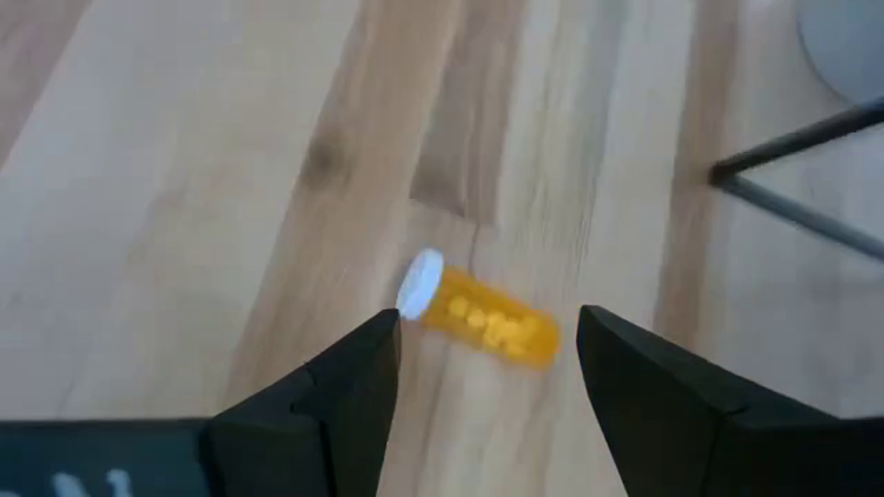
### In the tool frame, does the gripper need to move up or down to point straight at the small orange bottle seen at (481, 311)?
Down

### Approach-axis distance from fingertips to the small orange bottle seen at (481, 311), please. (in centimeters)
6.7cm

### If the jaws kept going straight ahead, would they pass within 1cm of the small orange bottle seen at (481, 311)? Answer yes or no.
No

